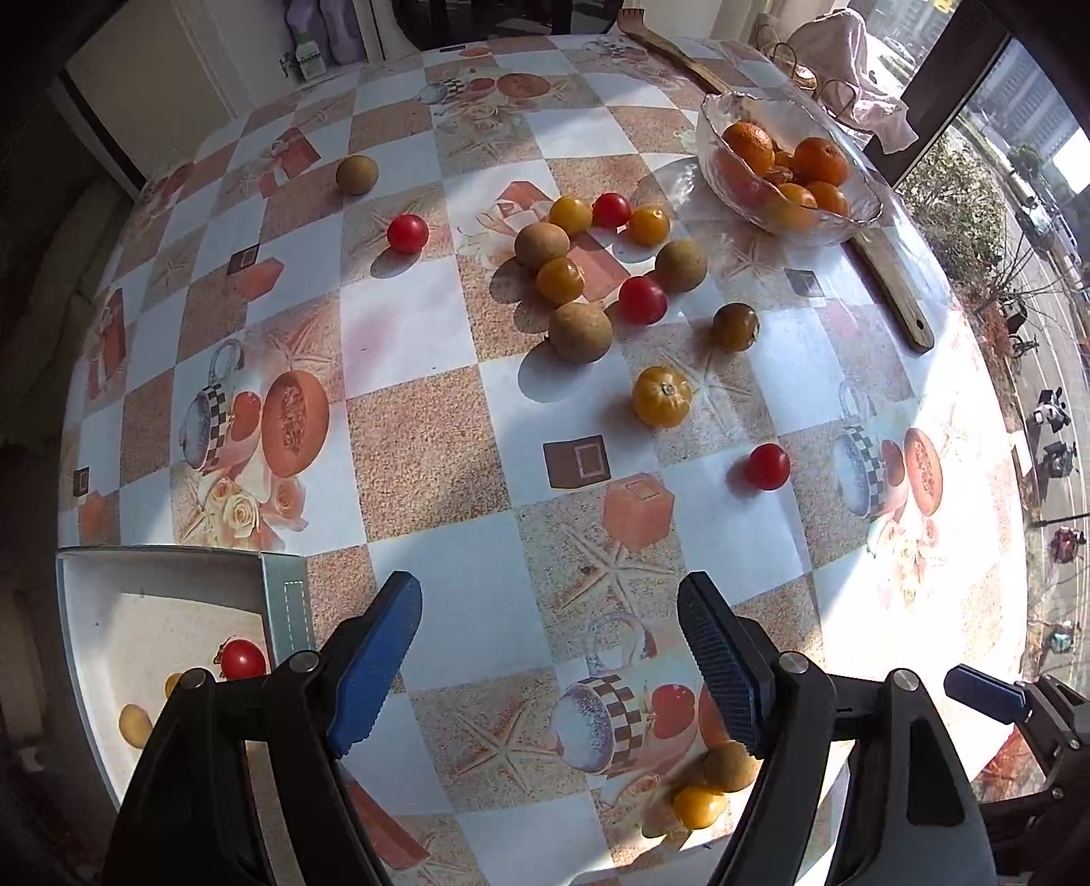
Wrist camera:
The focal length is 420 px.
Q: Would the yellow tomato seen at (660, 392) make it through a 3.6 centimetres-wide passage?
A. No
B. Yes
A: B
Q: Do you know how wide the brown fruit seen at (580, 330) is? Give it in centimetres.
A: 2.6 centimetres.
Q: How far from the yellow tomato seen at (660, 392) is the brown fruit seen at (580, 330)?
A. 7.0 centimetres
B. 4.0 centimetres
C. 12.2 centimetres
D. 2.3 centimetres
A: B
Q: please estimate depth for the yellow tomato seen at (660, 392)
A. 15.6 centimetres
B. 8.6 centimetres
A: A
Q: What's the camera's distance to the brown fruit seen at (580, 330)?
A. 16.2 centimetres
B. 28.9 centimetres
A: A
